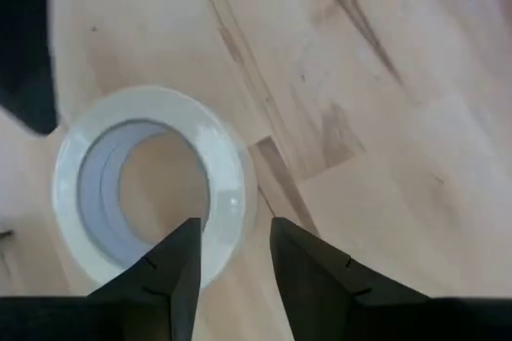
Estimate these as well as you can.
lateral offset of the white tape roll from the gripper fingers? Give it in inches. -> left 1.8
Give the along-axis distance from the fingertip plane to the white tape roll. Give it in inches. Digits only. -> 2.5
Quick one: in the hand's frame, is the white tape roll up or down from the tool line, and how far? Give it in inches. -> up 1.3
